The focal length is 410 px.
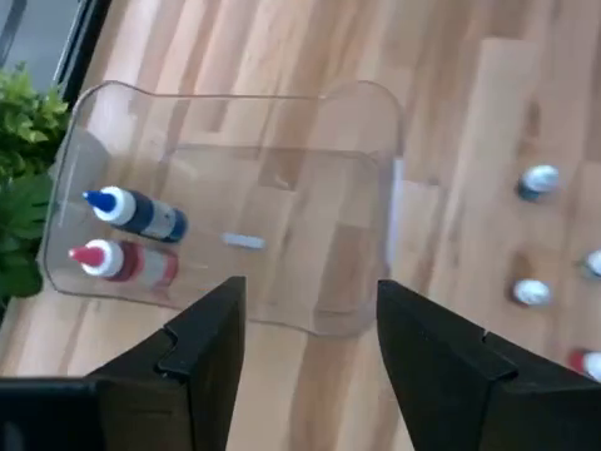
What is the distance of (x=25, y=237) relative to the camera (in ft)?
0.991

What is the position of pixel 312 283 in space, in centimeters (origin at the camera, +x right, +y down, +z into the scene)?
(1.0, 5.1, 35.7)

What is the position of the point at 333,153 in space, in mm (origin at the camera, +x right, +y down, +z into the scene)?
(30, -66, 377)

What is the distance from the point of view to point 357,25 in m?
0.397

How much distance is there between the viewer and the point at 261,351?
13.91 inches

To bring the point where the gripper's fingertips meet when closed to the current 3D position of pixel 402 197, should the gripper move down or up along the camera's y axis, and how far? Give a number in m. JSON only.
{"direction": "up", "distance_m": 0.044}

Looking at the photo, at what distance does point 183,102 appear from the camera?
1.384 ft

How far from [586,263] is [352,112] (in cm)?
22.7

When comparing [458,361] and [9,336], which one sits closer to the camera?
[458,361]

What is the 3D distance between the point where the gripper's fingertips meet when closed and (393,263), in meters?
0.249

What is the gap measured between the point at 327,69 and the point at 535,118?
0.187 metres

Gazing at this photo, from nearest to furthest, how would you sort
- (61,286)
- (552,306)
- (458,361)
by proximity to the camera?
(458,361), (552,306), (61,286)

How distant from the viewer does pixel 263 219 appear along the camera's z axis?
378mm

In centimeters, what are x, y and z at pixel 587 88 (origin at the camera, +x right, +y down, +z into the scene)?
(23.6, -11.3, 34.3)

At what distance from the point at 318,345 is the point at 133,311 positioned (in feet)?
0.598

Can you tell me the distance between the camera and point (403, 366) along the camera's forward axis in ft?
0.294

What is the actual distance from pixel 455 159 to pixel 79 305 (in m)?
0.383

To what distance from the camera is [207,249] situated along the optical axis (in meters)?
0.383

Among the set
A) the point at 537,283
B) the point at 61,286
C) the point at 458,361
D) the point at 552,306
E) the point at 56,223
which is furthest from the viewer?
the point at 61,286

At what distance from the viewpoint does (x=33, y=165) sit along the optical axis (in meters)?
0.330

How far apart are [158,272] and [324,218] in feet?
0.517

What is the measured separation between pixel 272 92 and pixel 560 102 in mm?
253

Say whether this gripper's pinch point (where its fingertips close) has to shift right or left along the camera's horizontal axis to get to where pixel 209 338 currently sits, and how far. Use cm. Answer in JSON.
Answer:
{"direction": "left", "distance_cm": 2.1}

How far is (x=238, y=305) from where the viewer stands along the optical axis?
0.088 m

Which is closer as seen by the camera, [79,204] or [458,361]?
[458,361]

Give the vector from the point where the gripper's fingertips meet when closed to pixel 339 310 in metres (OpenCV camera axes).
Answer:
(0.028, 0.052, 0.238)

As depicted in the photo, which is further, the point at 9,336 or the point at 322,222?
the point at 9,336
